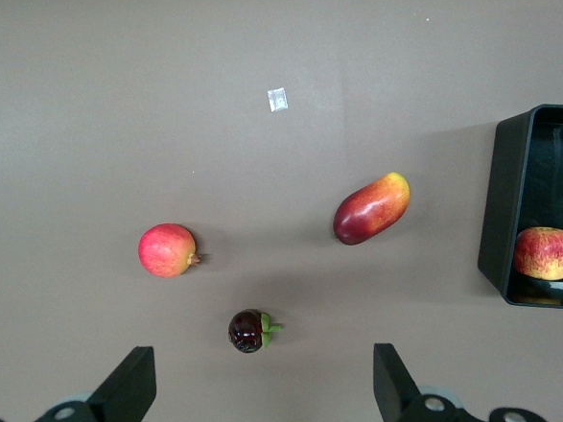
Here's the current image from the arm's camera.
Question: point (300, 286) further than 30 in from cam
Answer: no

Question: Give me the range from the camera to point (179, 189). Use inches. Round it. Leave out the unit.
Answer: 22

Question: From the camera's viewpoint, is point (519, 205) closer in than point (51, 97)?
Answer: yes

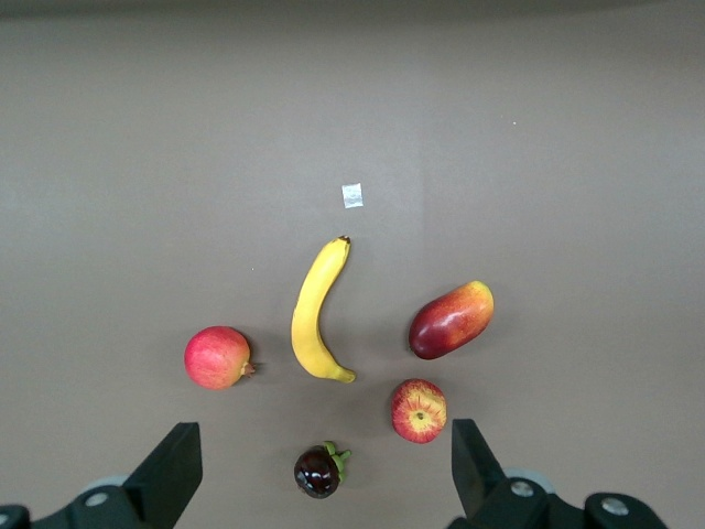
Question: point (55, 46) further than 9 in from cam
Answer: yes

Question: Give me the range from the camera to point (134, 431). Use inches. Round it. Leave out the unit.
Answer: 23

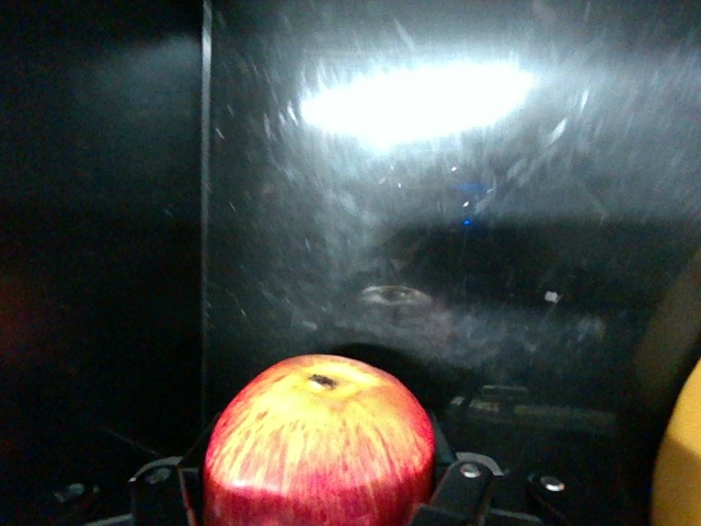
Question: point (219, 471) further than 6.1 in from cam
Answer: no

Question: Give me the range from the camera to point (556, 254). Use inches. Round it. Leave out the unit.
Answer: 6

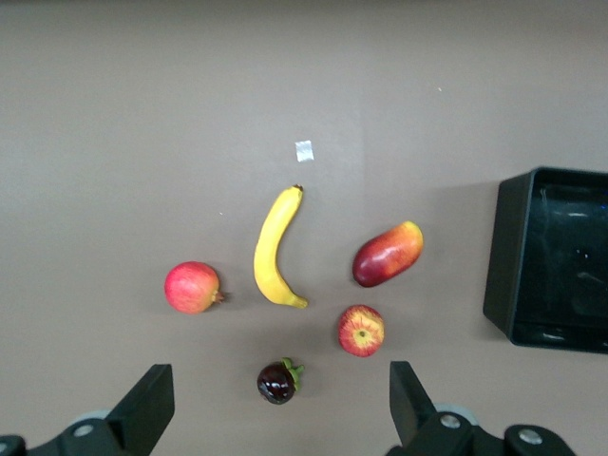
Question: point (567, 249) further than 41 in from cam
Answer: no

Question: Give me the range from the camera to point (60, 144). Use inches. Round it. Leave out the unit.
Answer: 23

